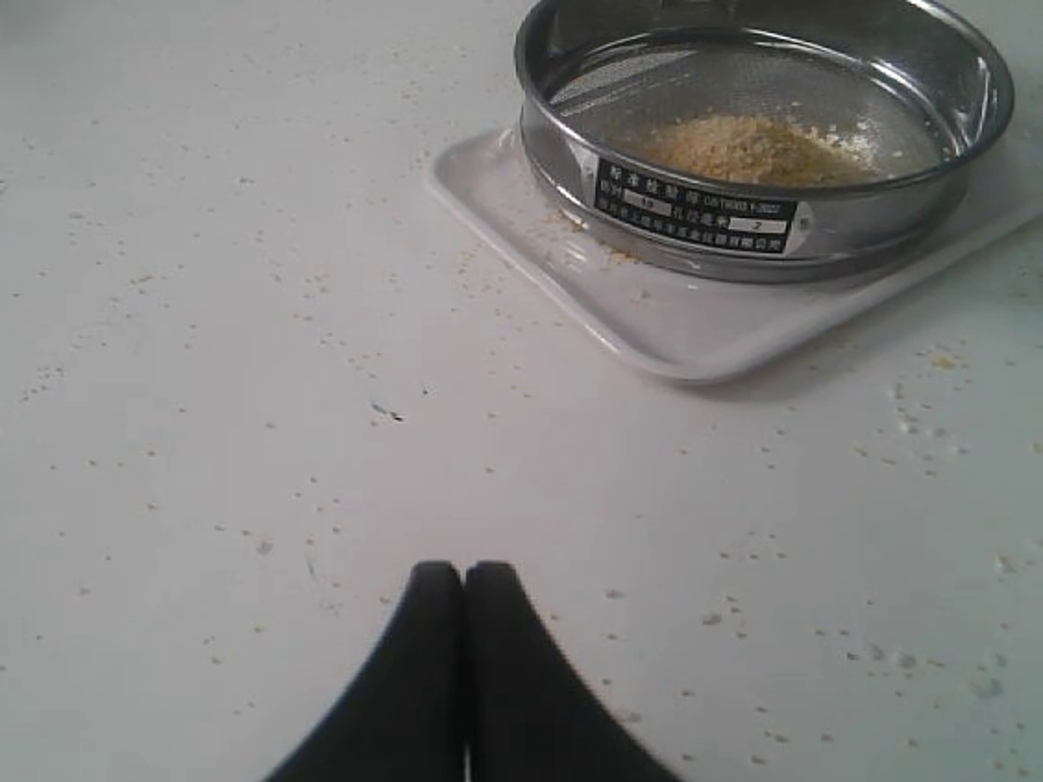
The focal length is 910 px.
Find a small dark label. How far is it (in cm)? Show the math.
Position in the image: (666, 209)
Opposite edges: (597, 190), (788, 233)
Size in the image = √((788 - 597)² + (233 - 190)²) = 196 px
Actual size ≈ 7.3 cm
Distance from the camera = focal length · actual size / size in the image = 910 · 7.3 / 196 = 33.9 cm
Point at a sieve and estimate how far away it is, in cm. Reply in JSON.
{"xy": [864, 65], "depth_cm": 44.2}
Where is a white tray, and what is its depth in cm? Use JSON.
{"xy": [679, 326], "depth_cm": 34.5}
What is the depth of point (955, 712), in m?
0.232
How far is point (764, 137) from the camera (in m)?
0.381
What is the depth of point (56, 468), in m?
0.303
